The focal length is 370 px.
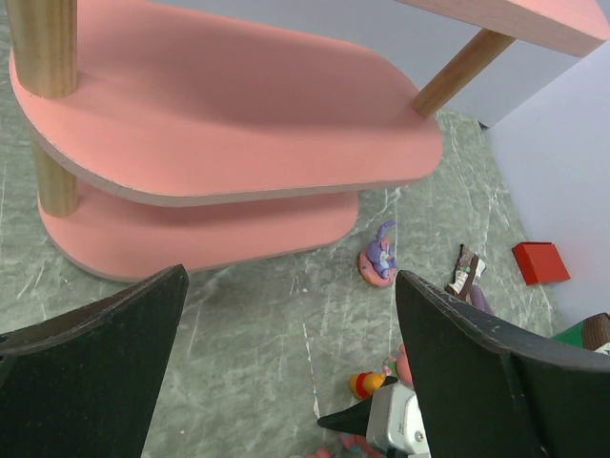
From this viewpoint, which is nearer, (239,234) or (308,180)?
(308,180)

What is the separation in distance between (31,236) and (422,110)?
0.427 m

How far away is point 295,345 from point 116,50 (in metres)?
0.343

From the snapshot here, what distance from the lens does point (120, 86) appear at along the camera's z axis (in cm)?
24.8

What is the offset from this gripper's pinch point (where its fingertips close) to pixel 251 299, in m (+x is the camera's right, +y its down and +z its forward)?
(-0.056, 0.062, 0.292)

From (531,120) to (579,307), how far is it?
1.426 ft

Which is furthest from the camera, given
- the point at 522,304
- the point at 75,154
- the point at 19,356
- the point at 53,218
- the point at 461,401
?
the point at 522,304

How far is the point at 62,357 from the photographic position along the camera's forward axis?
7.5 cm

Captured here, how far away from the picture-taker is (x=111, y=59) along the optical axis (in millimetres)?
253

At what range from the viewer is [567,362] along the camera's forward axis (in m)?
0.060

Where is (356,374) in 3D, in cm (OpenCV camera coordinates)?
(6.5, 17.4, 45.4)

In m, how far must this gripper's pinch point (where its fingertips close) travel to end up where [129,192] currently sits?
0.130

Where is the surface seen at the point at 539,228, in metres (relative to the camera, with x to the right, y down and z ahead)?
(0.539, -0.007, 0.842)

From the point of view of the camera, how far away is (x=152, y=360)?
0.118 meters

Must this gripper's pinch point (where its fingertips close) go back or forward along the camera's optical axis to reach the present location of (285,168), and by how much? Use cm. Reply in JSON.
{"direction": "forward", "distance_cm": 13.7}

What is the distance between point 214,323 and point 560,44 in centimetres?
38.2

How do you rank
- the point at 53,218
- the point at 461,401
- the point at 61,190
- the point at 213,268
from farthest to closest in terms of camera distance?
the point at 213,268 > the point at 53,218 > the point at 61,190 > the point at 461,401

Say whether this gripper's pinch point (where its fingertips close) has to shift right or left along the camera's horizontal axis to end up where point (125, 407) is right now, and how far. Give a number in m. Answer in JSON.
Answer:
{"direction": "left", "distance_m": 0.043}

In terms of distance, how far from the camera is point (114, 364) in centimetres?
9.5

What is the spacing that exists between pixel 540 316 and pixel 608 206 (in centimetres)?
26.1

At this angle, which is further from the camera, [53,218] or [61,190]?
[53,218]

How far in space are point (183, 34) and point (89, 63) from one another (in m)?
0.085

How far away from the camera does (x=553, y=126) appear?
0.830 metres

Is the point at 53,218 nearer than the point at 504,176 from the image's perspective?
Yes

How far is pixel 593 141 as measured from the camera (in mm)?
760

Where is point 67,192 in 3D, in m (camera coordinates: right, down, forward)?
(-0.205, -0.034, 0.320)

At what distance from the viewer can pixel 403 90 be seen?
1.404 feet
